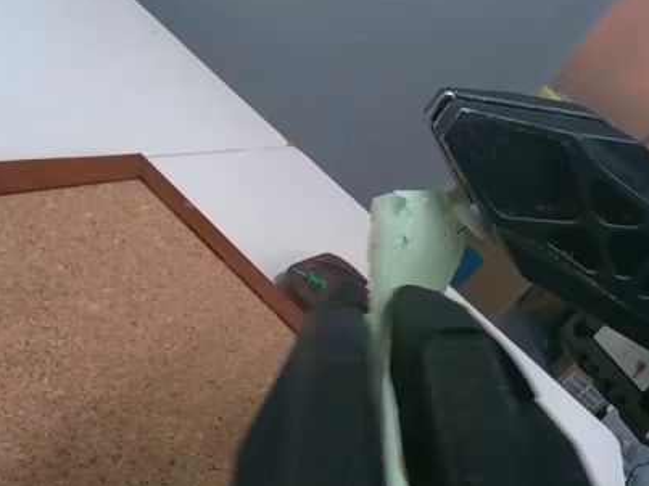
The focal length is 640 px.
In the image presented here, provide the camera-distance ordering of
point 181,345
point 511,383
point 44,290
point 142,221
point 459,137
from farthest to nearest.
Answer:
point 142,221
point 181,345
point 44,290
point 459,137
point 511,383

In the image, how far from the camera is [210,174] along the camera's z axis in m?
0.426

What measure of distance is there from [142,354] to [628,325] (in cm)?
17.6

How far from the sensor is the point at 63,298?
23.0 cm

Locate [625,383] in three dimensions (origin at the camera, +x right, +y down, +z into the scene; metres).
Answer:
(0.069, 0.032, 0.143)

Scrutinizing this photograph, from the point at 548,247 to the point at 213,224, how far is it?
0.856 feet

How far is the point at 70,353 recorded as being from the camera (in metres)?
0.212

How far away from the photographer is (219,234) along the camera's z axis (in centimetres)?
34.2

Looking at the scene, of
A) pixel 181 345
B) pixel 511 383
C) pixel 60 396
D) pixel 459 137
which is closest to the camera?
pixel 511 383

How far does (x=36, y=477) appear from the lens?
17.1cm

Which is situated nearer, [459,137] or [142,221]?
[459,137]

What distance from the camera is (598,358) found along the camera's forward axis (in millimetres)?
155

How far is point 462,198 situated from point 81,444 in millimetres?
138

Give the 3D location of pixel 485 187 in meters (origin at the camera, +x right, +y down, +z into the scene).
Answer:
(0.025, -0.009, 0.100)

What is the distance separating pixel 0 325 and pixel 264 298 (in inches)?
5.53

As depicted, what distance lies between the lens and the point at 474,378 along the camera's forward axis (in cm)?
6.8

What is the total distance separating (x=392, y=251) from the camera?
0.353 ft

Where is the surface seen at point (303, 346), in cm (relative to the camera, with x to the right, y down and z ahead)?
(-0.3, 1.3, 7.8)

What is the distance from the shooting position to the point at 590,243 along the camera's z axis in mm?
102

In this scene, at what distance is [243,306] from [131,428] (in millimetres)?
109

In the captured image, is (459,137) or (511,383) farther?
(459,137)

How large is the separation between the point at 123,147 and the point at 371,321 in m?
0.320

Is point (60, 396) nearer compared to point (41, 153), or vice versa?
point (60, 396)
